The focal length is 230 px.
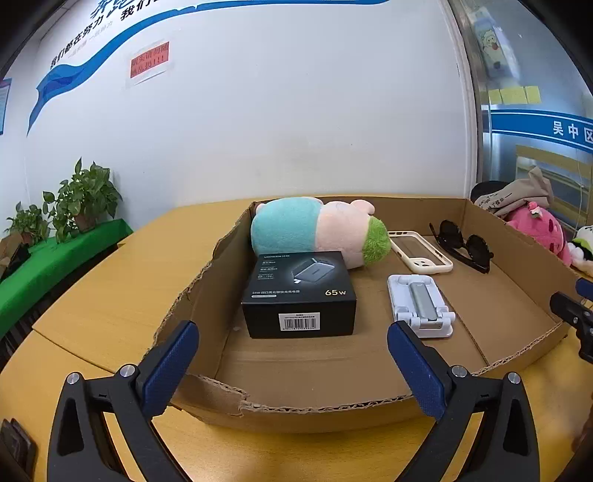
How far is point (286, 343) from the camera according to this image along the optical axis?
0.659 ft

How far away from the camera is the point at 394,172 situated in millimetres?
789

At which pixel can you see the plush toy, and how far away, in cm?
[318,231], 26.3 cm

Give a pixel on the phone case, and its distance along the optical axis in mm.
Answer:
[420, 250], 350 mm

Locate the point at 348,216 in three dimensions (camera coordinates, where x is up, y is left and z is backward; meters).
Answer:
(0.046, -0.067, -0.266)

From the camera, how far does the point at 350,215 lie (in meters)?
0.27

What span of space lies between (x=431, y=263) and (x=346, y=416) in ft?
0.93

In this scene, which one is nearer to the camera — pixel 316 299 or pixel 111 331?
pixel 316 299

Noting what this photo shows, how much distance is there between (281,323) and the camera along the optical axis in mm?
194

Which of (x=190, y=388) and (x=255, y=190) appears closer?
(x=190, y=388)

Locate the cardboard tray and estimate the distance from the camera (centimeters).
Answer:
(333, 410), 8.5 centimeters

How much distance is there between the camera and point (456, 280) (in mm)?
264

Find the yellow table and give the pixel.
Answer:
(92, 315)

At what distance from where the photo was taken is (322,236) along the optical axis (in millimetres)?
263

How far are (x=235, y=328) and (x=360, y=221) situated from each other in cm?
18.5

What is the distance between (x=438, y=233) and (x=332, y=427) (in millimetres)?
401

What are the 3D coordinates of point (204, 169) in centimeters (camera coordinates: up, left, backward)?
(34.1, 35.4, -81.4)

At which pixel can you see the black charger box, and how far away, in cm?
[299, 294], 19.4 cm

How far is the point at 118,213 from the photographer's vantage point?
35.36 inches

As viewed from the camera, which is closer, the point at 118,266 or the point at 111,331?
the point at 111,331

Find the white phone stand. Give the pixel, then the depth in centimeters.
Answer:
(420, 303), 20.2 centimeters

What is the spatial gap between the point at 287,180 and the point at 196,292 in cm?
73.0

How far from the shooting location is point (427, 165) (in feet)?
2.50
